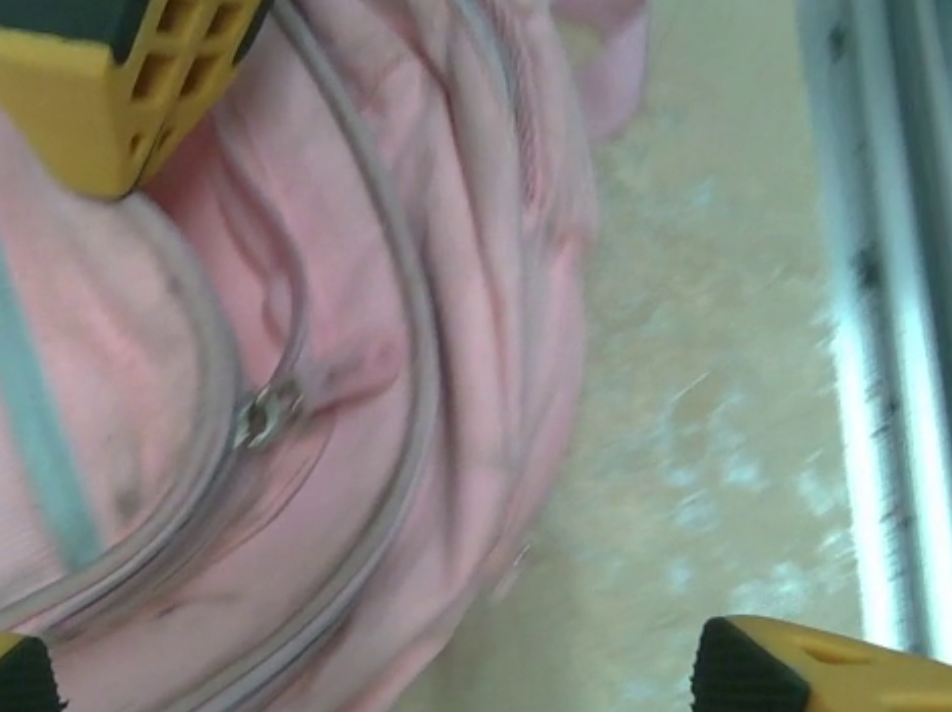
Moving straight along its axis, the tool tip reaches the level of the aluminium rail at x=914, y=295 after 133 millimeters.
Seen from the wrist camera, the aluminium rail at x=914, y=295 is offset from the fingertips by 150 millimeters right.
